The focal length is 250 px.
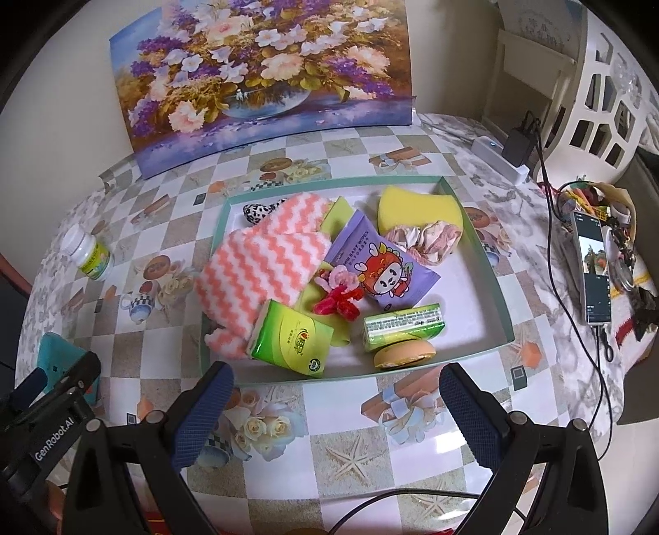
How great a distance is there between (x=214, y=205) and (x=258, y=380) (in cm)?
26.6

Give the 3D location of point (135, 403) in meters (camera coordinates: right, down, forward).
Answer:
(-0.232, 0.133, 0.206)

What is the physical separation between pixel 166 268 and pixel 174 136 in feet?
1.00

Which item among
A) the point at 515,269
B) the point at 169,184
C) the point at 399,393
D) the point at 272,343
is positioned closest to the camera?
the point at 272,343

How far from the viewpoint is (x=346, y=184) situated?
30.3 centimetres

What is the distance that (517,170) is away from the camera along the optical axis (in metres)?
0.32

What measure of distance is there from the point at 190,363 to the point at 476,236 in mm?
342

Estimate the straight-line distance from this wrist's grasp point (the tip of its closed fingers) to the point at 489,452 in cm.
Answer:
8.8

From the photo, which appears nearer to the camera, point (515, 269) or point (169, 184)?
point (515, 269)

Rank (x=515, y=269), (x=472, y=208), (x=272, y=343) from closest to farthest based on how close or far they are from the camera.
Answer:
(x=272, y=343) < (x=515, y=269) < (x=472, y=208)

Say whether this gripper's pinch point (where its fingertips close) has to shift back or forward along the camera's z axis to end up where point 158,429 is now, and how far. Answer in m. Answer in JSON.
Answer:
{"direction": "back", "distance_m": 0.073}

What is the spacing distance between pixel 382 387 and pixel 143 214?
474 millimetres

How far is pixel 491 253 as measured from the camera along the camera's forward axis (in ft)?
0.89

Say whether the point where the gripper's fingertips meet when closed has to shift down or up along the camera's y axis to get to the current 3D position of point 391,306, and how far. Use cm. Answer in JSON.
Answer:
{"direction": "up", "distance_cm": 2.1}

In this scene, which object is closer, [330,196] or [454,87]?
[330,196]

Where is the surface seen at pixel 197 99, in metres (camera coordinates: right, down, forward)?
(-0.259, -0.361, 0.324)

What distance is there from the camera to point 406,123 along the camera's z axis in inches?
16.36

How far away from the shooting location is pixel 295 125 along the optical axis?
404 mm

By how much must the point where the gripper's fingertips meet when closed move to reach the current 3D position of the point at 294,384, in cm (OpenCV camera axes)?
(-3.7, 5.0, 8.8)

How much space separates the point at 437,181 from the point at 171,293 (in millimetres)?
378

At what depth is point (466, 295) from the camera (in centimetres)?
24.4

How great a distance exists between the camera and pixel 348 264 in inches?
9.66

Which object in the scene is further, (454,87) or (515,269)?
(454,87)

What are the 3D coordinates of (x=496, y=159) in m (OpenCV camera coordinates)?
(0.291, -0.233, 0.340)

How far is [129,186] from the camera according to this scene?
1.370 ft

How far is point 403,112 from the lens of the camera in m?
0.40

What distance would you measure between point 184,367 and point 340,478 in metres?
0.19
